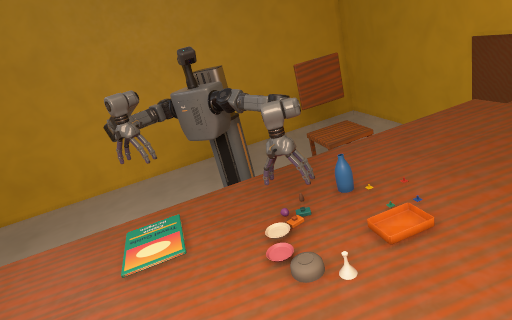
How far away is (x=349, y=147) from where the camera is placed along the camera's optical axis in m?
1.928

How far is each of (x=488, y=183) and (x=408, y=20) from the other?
278.3cm

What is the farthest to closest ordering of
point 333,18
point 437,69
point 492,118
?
1. point 333,18
2. point 437,69
3. point 492,118

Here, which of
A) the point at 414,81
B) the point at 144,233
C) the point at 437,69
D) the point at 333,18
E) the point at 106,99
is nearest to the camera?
the point at 106,99

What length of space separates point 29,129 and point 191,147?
1.909 metres

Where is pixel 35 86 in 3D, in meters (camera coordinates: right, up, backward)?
(-2.535, 0.845, -3.861)

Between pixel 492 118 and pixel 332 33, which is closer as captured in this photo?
pixel 492 118

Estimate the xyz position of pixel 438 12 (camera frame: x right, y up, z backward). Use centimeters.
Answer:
(169.4, 136.9, -311.8)

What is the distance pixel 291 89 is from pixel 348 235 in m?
3.780

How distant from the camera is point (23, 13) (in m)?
3.633

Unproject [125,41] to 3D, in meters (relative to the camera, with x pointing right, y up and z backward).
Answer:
(-1.550, 1.408, -3.990)

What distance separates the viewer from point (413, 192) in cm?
135.5

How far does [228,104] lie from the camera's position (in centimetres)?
180.0

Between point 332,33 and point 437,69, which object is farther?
point 332,33

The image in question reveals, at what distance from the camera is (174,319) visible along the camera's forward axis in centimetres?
103.5

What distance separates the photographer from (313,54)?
4.704 metres

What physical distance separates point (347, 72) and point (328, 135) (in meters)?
2.312

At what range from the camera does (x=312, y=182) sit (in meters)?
1.644

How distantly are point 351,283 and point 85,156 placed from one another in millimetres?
4071

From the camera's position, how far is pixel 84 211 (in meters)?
4.023

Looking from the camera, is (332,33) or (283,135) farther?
(332,33)

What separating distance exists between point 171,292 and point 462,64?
3.174 metres

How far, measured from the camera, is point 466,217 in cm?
114.1
